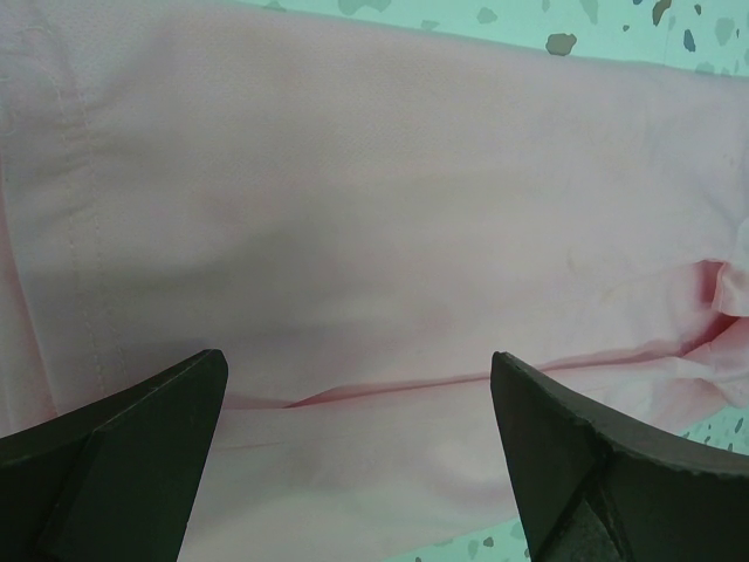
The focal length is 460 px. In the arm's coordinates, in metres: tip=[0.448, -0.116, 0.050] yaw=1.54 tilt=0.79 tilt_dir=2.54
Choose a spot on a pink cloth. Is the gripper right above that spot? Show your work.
Pink cloth: pixel (355, 207)
Spot straight below the gripper: (314, 329)
Error right in the image ≈ 0.018 m
Error up in the image ≈ 0.048 m
Image right, in the arm's axes = (cos(yaw), sin(yaw)) = (cos(1.54), sin(1.54)) = (0.031, 1.000)
Image up, in the arm's axes = (-sin(yaw), cos(yaw)) = (-1.000, 0.031)
Move = error right · image right + error up · image up = 0.018 · (0.031, 1.000) + 0.048 · (-1.000, 0.031) = (-0.047, 0.019) m
Target = tip + move = (0.448, -0.116) + (-0.047, 0.019) = (0.401, -0.097) m
Distance to move = √((-0.047)² + 0.019²) = 0.051 m
Lined up (within 0.02 m)? 0.051 ≥ 0.02, so no
